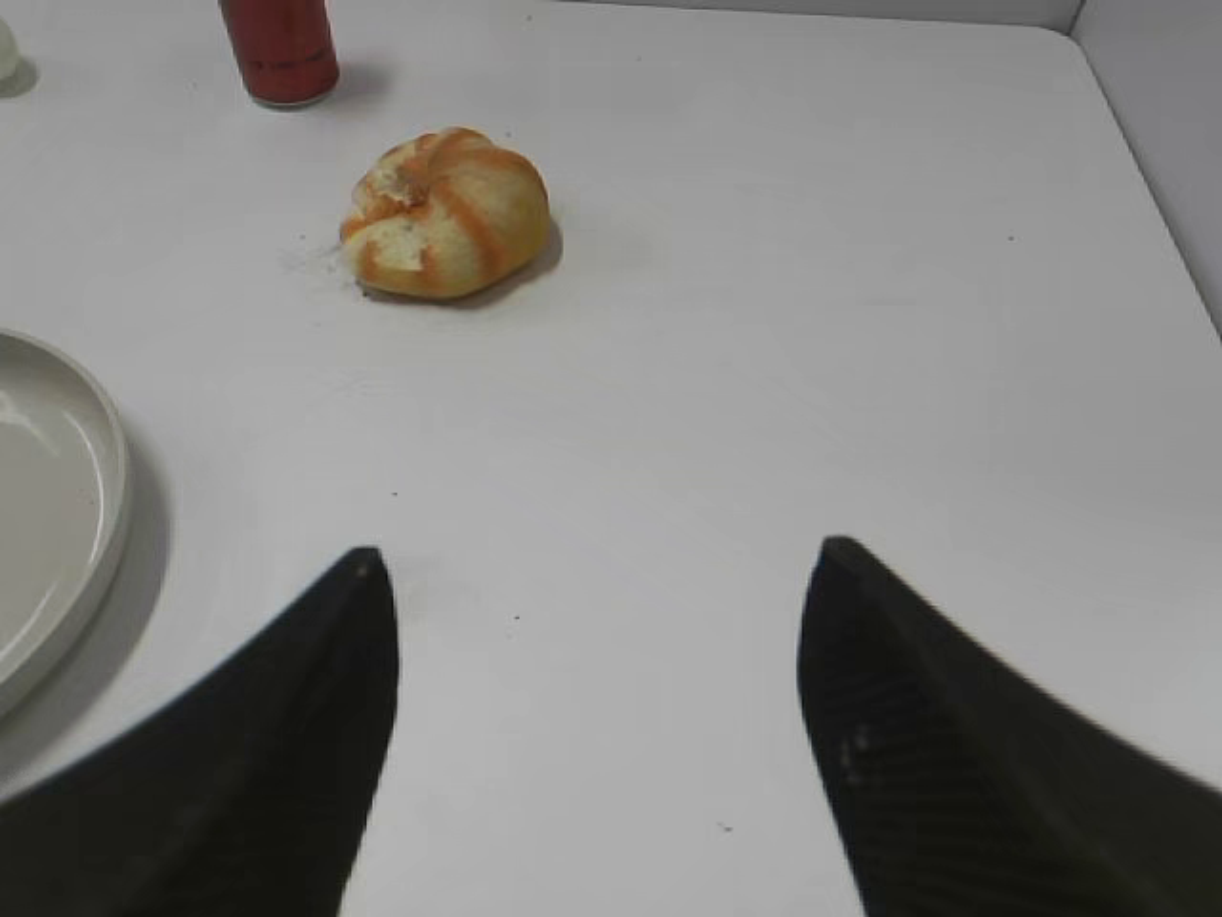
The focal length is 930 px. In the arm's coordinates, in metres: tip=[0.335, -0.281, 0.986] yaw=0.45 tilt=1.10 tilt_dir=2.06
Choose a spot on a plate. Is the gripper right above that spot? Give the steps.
Plate: pixel (77, 497)
Spot straight below the gripper: below the image
Offset right in the image ≈ -0.222 m
Offset up in the image ≈ 0.162 m
Image right, in the arm's axes = (cos(yaw), sin(yaw)) = (cos(0.45), sin(0.45)) = (0.900, 0.435)
Image up, in the arm's axes = (-sin(yaw), cos(yaw)) = (-0.435, 0.900)
Move = offset right × image right + offset up × image up = -0.222 × (0.900, 0.435) + 0.162 × (-0.435, 0.900) = (-0.270, 0.049) m
Goal = tip + move = (0.335, -0.281) + (-0.270, 0.049) = (0.065, -0.232) m
Distance to move = √((-0.270)² + 0.049²) = 0.274 m
Lined up (within 0.02 m)? 0.274 ≥ 0.02, so no
